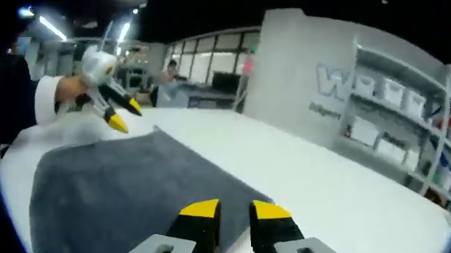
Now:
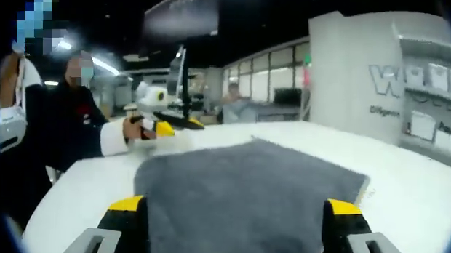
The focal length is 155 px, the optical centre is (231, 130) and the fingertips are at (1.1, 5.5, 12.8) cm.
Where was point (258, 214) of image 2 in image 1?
[113, 228]
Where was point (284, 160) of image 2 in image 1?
[172, 161]
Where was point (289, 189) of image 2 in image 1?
[156, 200]
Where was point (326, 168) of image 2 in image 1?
[214, 178]
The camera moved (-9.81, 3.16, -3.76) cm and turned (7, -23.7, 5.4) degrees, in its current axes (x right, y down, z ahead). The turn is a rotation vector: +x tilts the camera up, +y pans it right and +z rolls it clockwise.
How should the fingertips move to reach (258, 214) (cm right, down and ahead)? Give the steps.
In image 1: (113, 228)
Lens distortion: too large to triangulate
Estimated depth: about 16.2 cm
Right of the camera: about 3.2 cm
Down from the camera: about 9.9 cm
From the fingertips = (right, down, depth) - fingertips = (3.2, 9.9, 16.2) - (1.1, 5.5, 12.8) = (2.1, 4.4, 3.4) cm
If I closed now, would that point be between the fingertips? no
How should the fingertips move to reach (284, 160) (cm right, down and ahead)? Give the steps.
In image 1: (172, 161)
Lens distortion: too large to triangulate
Estimated depth: about 33.1 cm
Right of the camera: about 11.8 cm
Down from the camera: about 6.6 cm
From the fingertips = (right, down, depth) - fingertips = (11.8, 6.6, 33.1) - (1.1, 5.5, 12.8) = (10.7, 1.1, 20.3) cm
If I closed now, would that point be between the fingertips? no
